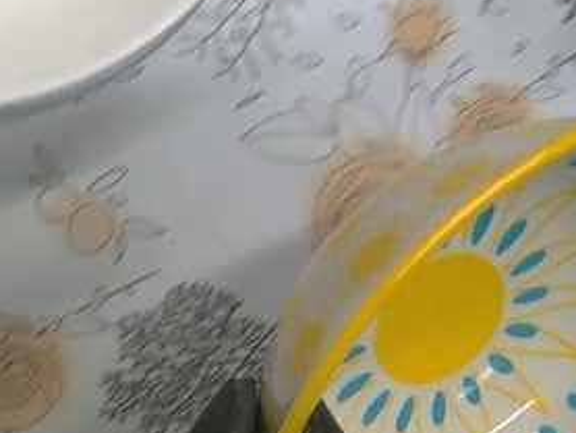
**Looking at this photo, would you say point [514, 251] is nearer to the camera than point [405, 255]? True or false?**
False

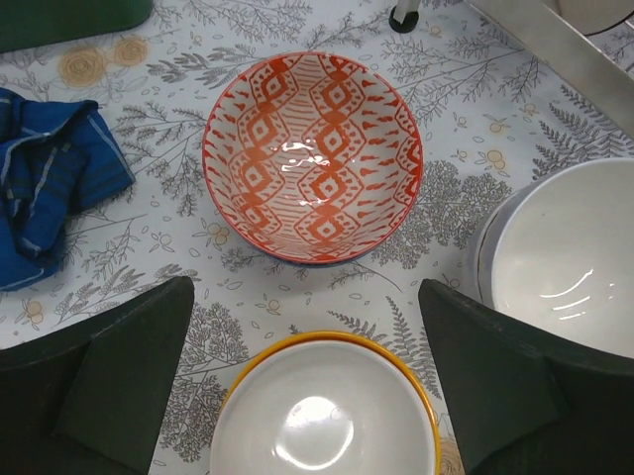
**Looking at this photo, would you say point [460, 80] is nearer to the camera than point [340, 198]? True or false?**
False

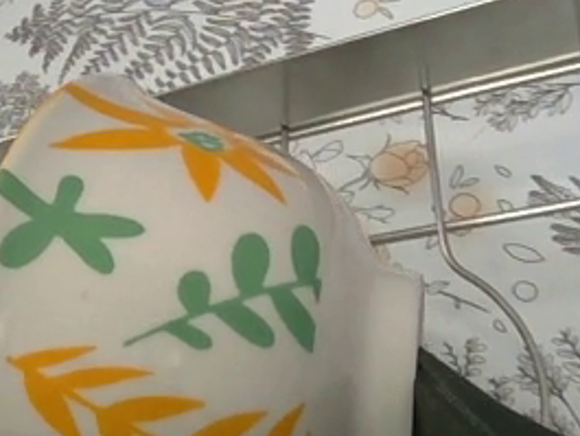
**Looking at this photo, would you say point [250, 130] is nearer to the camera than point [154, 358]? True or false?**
False

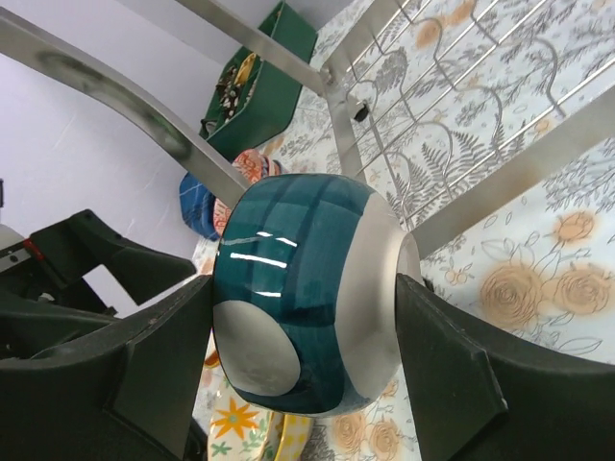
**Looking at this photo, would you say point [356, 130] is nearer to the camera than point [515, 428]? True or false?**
False

